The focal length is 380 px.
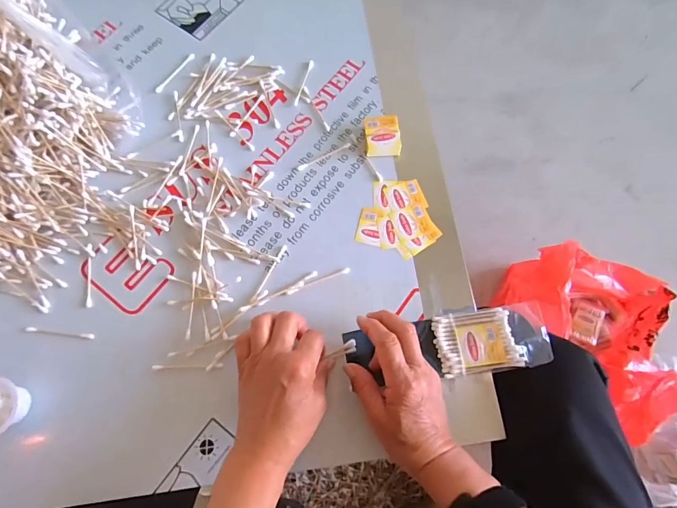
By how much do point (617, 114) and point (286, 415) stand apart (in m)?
1.16

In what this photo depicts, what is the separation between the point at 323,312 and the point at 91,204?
11.71 inches

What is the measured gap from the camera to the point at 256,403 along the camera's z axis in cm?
32.8

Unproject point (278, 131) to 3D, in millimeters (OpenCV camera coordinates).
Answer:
(-76, -155, 484)

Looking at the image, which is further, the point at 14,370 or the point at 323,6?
the point at 323,6

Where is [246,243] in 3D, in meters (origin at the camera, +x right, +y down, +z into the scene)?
(-0.105, -0.012, 0.440)

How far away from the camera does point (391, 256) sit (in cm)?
43.2

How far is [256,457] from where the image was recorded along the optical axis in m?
0.30

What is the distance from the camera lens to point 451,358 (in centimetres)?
38.8

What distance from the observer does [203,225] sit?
0.44 metres

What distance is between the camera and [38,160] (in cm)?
43.2

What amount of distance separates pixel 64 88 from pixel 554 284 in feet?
2.42

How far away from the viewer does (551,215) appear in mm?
917

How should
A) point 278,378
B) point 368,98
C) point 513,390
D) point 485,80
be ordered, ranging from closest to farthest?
point 278,378
point 513,390
point 368,98
point 485,80

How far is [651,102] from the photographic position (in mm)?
991

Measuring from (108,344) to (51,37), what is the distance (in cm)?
32.7

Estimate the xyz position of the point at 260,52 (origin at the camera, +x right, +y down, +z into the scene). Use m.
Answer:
(-0.104, -0.271, 0.515)

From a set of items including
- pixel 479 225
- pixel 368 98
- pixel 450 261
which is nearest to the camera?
pixel 450 261

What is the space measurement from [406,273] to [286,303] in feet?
0.45

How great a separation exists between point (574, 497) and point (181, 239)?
1.503 ft

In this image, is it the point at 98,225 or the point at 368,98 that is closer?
the point at 98,225

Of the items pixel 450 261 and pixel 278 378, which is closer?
pixel 278 378

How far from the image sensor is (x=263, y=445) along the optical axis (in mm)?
309
